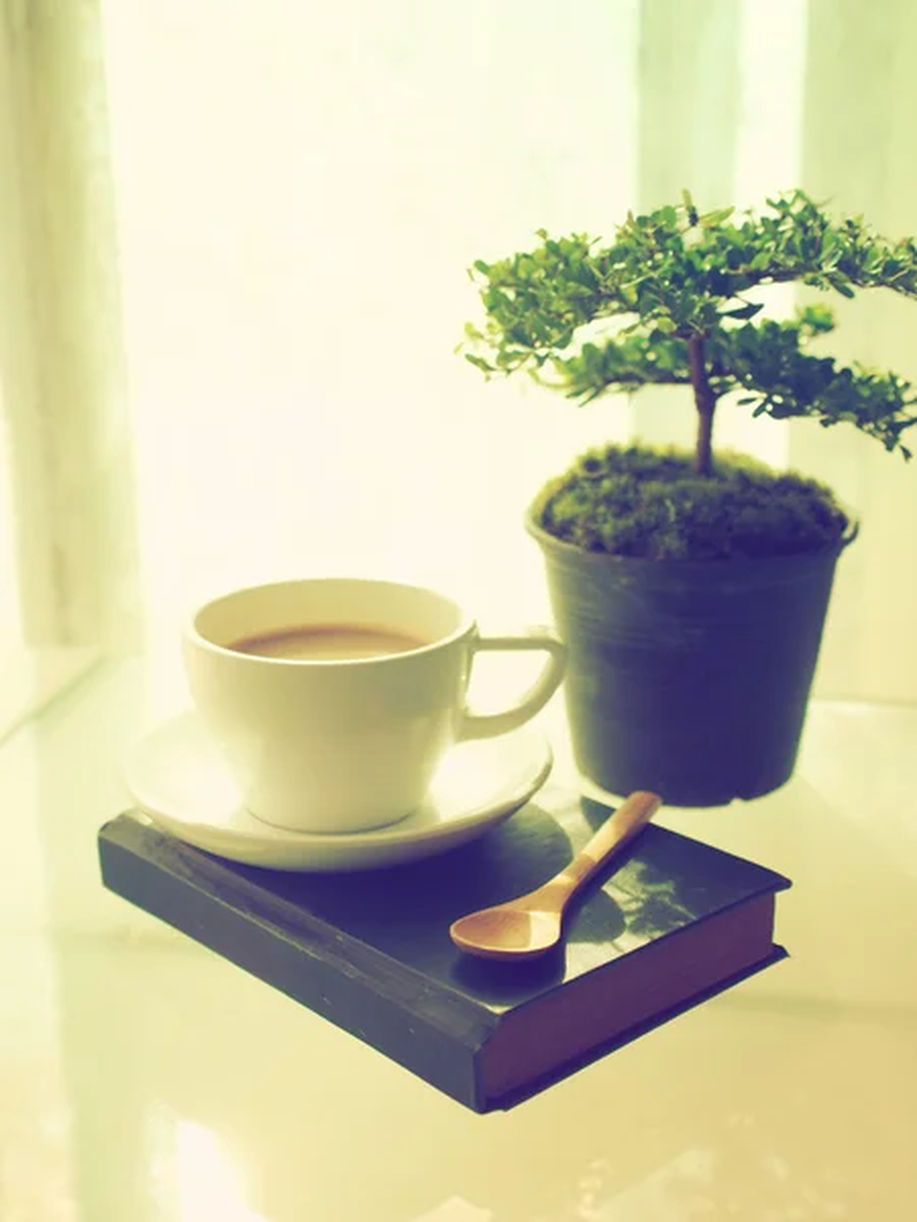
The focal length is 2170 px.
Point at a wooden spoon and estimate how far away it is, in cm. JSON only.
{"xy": [553, 897], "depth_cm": 71.7}
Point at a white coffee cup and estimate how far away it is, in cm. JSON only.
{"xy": [347, 703], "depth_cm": 72.1}
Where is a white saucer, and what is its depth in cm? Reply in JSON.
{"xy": [237, 836], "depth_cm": 73.0}
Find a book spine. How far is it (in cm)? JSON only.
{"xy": [294, 972], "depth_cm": 72.0}
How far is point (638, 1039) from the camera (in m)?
0.72
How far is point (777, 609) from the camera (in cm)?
84.3
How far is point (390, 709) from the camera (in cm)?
72.8
